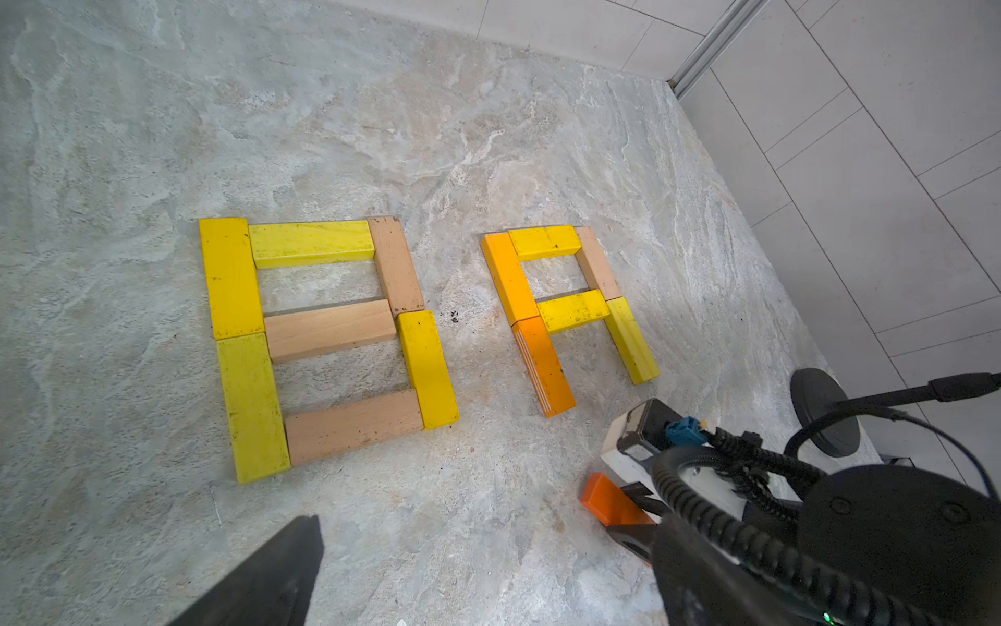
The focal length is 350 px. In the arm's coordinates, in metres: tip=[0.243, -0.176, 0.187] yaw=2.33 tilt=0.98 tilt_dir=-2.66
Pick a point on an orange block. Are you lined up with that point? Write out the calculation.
Orange block: at (607, 498)
Where the gripper would land if lowered straight down: (388, 516)
Offset right in the image ≈ 0.174 m
Offset up in the image ≈ 0.012 m
Image right, in the arm's axes = (cos(yaw), sin(yaw)) = (cos(2.33), sin(2.33)) = (-0.688, 0.725)
Image up, in the arm's axes = (-sin(yaw), cos(yaw)) = (-0.725, -0.688)
Move = offset right × image right + offset up × image up = 0.174 × (-0.688, 0.725) + 0.012 × (-0.725, -0.688) = (-0.128, 0.118) m
Goal = tip + move = (0.243, -0.176) + (-0.128, 0.118) = (0.115, -0.058) m
Distance to move = √((-0.128)² + 0.118²) = 0.174 m
Lined up (within 0.02 m)? 0.174 ≥ 0.02, so no
